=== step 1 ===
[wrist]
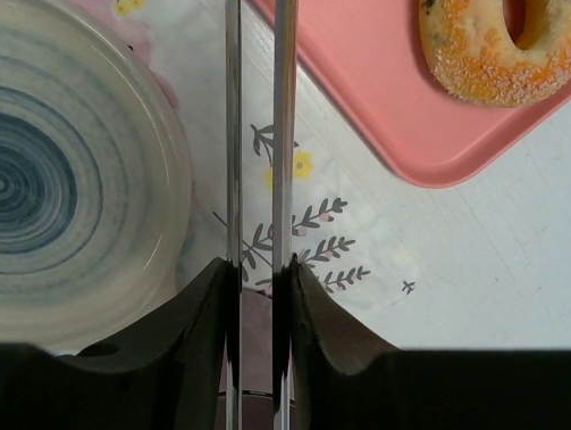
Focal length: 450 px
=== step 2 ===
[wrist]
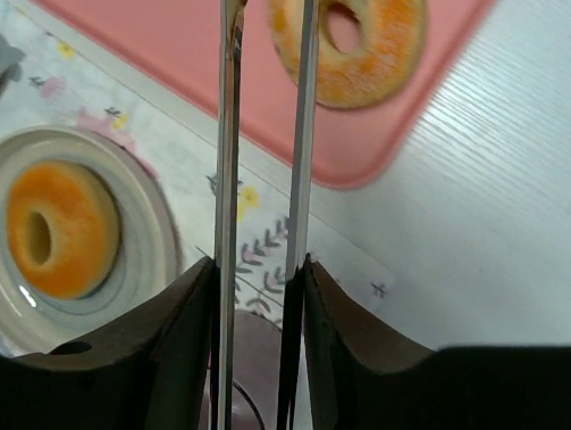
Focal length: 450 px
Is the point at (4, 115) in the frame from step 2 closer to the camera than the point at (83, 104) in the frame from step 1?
no
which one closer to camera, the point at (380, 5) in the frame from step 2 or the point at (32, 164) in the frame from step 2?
point at (380, 5) in the frame from step 2
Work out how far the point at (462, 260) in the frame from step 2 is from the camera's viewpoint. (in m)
0.274
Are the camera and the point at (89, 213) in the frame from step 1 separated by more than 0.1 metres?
yes
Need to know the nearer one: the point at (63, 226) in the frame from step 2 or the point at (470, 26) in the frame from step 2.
point at (470, 26) in the frame from step 2
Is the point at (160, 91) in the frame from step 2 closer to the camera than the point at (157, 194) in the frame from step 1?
no
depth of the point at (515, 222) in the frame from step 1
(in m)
0.272
